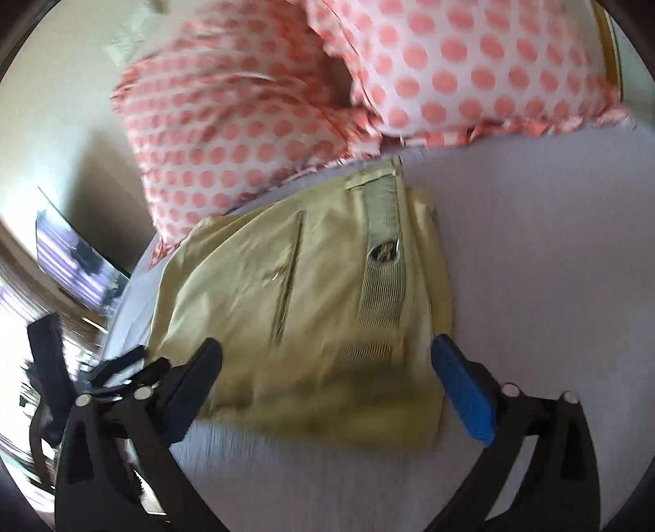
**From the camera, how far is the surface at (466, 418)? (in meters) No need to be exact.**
around 0.07 m

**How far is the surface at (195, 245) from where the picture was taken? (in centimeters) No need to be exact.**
around 30 cm

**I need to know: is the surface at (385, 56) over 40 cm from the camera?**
no

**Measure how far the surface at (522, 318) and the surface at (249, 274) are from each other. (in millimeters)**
around 227 mm

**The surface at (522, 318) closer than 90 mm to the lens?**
no

